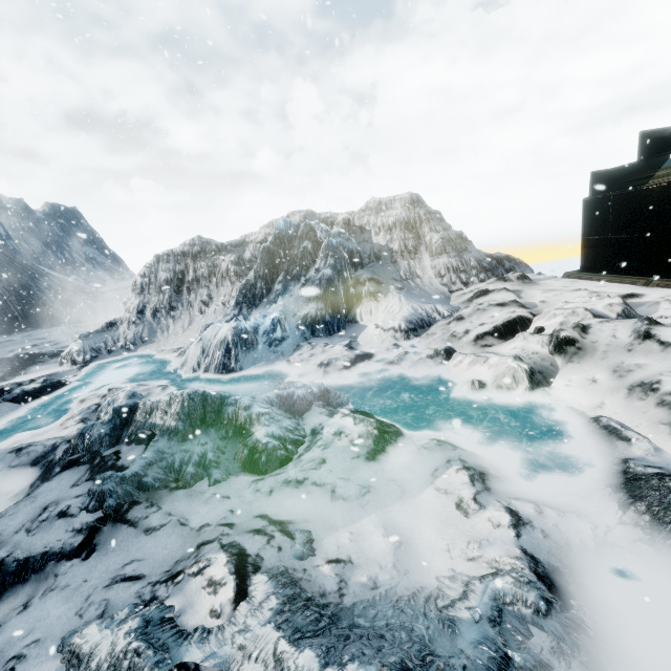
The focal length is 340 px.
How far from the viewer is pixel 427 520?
4.14m

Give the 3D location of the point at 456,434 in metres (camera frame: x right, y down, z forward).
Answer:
(2.16, 1.77, 5.98)

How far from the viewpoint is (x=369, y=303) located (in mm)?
14242

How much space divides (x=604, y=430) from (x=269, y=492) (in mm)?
5232

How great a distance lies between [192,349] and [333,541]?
970 cm

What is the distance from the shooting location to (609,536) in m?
3.68

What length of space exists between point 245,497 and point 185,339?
13.3 m

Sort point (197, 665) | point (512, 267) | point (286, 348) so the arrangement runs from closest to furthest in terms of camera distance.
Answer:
1. point (197, 665)
2. point (286, 348)
3. point (512, 267)

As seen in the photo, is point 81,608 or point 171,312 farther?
point 171,312

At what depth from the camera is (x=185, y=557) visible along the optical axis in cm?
390

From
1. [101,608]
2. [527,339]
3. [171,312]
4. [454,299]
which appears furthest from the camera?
[171,312]

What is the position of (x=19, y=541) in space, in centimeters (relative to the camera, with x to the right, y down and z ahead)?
(-411, 268, 436)

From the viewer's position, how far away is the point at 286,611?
3.02 metres

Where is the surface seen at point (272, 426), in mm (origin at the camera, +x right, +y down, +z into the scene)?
(-1143, 1635, 6047)

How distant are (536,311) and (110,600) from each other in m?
10.9

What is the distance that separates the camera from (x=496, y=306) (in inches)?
406

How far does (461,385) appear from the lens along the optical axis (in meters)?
7.65

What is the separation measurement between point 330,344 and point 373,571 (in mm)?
8297

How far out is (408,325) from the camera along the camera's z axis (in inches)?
458

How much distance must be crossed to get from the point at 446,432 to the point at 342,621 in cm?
375

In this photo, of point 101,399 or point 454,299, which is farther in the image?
point 454,299

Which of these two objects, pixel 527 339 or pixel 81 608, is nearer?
pixel 81 608

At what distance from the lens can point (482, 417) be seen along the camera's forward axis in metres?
6.68
